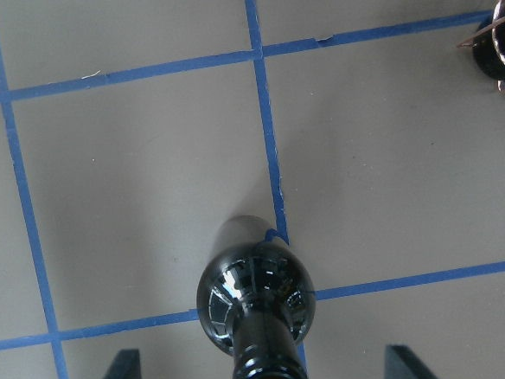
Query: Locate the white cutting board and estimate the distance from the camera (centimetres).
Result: No white cutting board visible.
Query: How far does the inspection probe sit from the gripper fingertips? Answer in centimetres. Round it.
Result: Not found.
